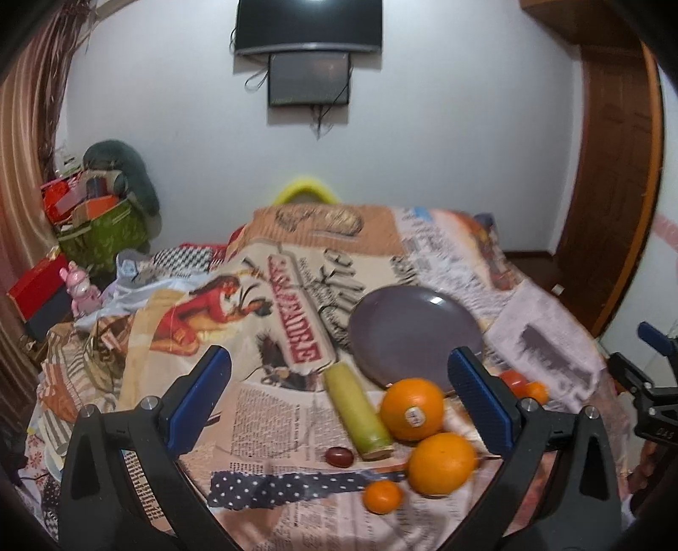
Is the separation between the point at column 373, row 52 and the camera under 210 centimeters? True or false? true
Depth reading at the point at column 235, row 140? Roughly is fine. 115 centimeters
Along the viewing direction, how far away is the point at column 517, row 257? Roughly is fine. 178 centimeters
